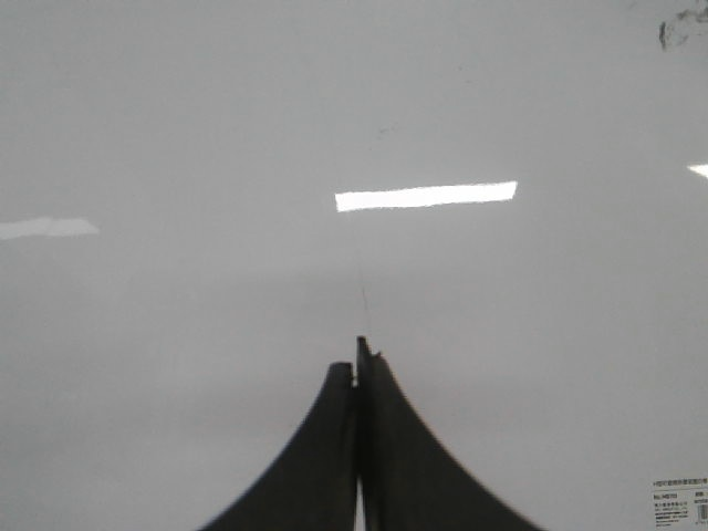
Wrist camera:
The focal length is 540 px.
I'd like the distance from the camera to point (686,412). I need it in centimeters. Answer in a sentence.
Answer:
From where the picture was taken, point (686,412) is about 30 centimeters away.
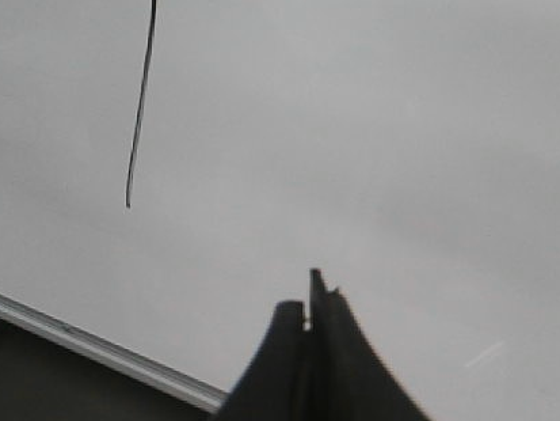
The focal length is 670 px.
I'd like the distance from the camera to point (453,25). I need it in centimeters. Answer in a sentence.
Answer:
From where the picture was taken, point (453,25) is about 31 centimeters away.
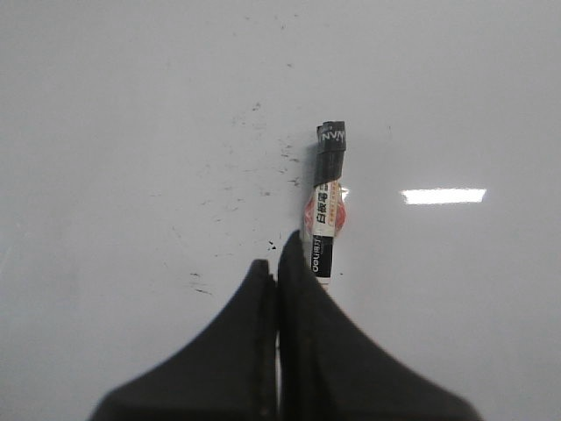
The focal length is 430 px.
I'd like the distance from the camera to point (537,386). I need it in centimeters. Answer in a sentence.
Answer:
From where the picture was taken, point (537,386) is about 30 centimeters away.
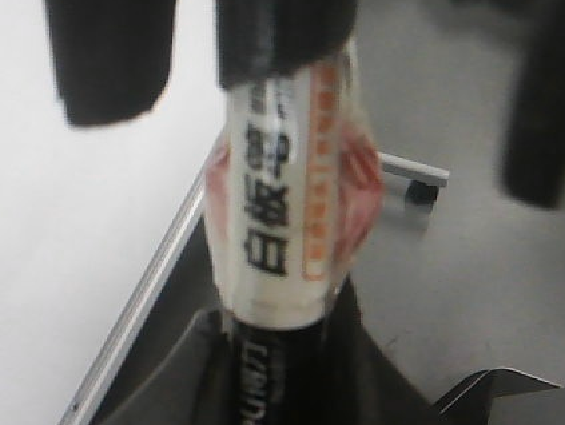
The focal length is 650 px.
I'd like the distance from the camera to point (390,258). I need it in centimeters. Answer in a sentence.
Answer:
From where the picture was taken, point (390,258) is about 124 centimeters away.
